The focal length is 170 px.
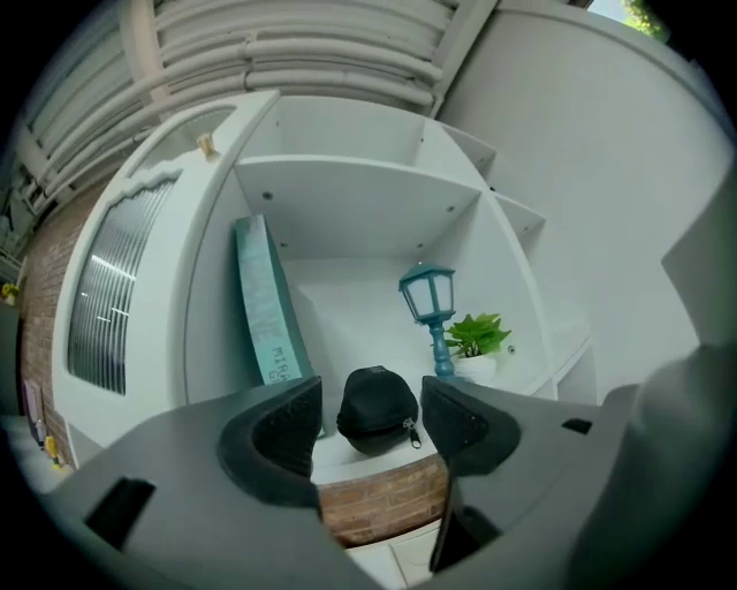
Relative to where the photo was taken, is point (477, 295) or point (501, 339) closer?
point (501, 339)

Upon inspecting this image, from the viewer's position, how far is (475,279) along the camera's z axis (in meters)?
0.298

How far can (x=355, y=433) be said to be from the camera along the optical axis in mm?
105

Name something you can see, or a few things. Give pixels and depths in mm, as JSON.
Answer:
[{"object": "case", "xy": [379, 409], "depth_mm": 107}]

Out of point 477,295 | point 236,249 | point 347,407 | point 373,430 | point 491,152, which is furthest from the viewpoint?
point 491,152

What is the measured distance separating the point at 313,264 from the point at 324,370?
0.756ft

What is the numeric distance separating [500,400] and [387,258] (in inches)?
16.19

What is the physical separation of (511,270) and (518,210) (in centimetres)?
21.1

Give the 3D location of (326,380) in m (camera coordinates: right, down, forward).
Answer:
(-0.085, 0.172, 0.313)

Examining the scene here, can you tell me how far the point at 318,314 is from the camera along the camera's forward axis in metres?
0.354

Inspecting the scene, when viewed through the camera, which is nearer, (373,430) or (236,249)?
(373,430)

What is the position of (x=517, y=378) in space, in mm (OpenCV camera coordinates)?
(231, 135, 208)

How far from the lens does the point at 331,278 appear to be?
1.263ft

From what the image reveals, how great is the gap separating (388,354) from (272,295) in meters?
0.275

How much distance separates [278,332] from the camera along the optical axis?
0.148m

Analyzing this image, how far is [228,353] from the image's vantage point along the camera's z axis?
0.492 feet

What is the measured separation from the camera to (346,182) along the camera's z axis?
218 millimetres

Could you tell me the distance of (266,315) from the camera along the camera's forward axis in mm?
150
